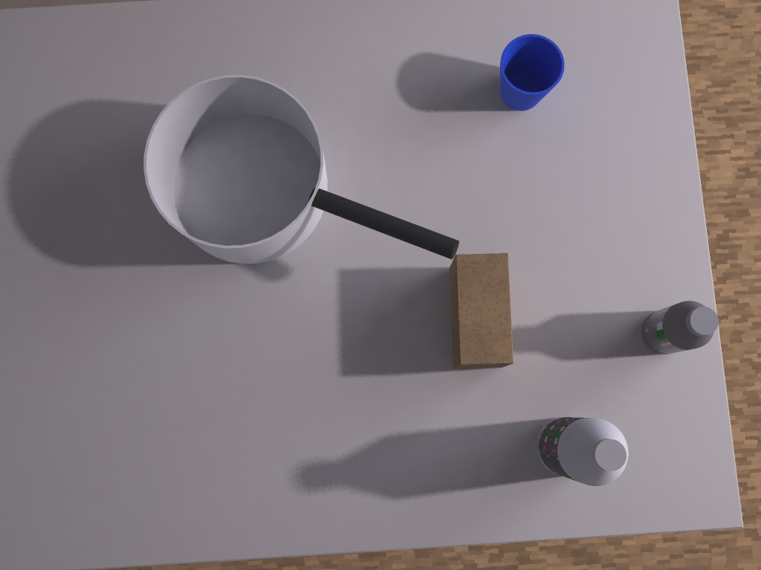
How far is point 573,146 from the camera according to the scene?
1.048 metres

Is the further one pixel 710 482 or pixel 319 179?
pixel 710 482

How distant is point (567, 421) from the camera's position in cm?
90.5

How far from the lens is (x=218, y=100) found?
39.16 inches

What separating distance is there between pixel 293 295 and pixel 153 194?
20.7 cm

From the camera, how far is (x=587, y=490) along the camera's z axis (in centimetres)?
98.5

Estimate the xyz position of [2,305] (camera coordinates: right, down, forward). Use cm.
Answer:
(-46.1, 2.5, 102.0)

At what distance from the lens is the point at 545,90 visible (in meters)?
0.972

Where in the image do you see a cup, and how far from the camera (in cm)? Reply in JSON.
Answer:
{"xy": [529, 70], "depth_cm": 105.1}

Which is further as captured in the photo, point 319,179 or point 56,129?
point 56,129

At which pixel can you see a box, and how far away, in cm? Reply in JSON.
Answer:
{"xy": [481, 311], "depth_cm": 92.4}

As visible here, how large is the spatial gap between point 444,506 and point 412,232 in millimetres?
332

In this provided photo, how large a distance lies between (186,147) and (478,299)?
41.4cm

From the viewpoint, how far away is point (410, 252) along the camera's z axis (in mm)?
1028

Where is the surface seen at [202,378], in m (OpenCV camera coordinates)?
(-0.214, 0.112, 1.006)

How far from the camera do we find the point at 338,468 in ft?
3.246

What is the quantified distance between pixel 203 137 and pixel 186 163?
3.9cm

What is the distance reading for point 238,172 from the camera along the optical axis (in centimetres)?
104.0
